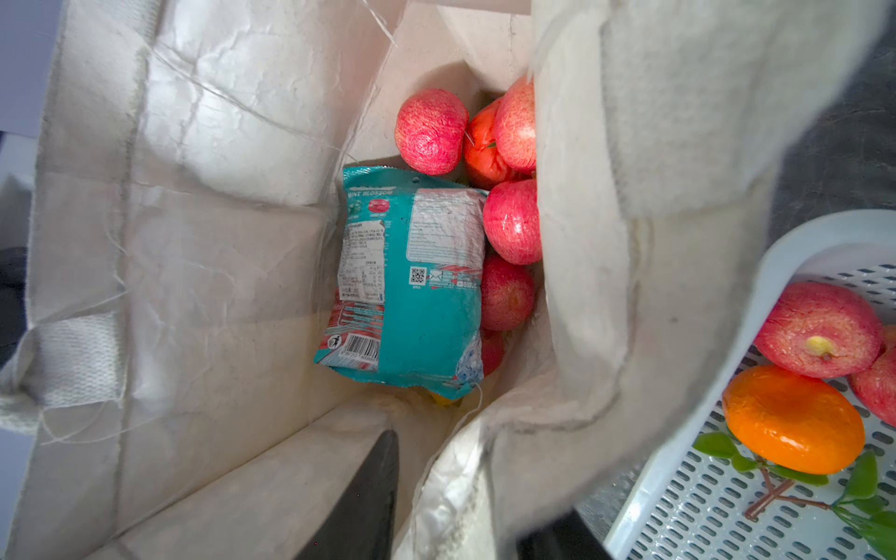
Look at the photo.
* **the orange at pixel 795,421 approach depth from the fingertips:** 6.8 cm
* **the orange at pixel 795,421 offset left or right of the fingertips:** right by 21.1 cm
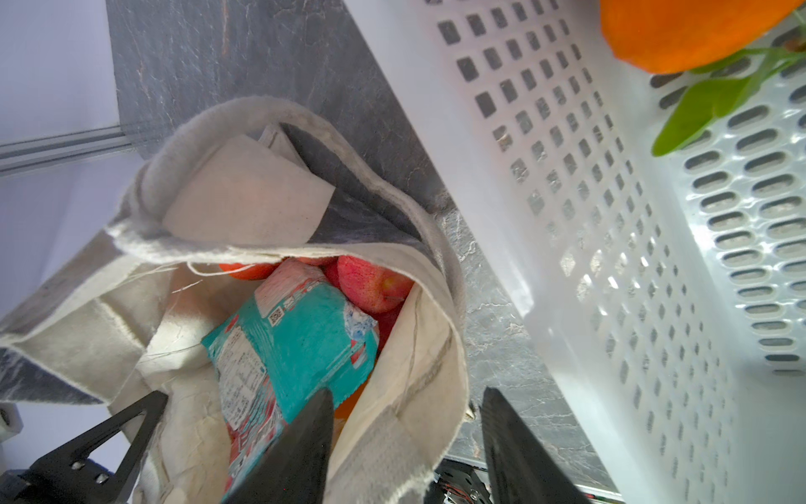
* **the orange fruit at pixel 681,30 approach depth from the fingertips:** 3.3 cm
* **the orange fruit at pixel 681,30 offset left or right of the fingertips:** right by 7.8 cm
